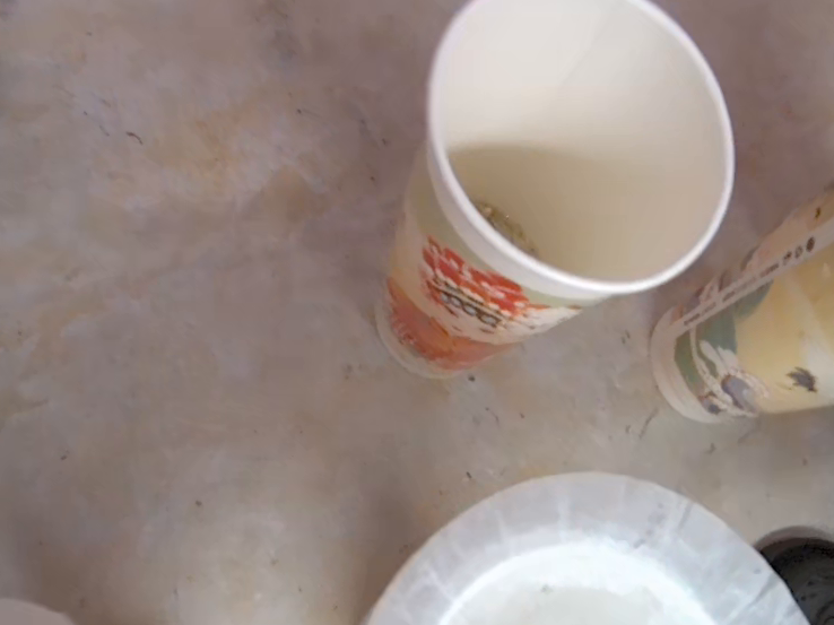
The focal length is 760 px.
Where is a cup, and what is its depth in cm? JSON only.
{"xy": [614, 86], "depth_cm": 24.0}
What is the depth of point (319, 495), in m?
0.339
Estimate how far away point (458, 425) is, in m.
0.358
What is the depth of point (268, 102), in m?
0.377
